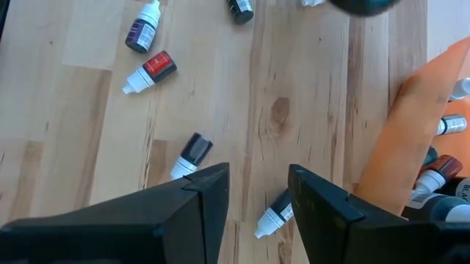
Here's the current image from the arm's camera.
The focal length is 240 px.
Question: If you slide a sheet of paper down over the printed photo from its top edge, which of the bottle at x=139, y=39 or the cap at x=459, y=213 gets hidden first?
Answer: The bottle

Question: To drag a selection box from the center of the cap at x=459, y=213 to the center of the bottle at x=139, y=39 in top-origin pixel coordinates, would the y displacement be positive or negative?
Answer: Negative

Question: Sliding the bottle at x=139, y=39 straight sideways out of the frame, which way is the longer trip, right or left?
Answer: Right

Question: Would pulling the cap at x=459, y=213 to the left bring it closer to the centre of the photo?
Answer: Yes

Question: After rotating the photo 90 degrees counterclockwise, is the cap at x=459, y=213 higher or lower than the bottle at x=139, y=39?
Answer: Higher

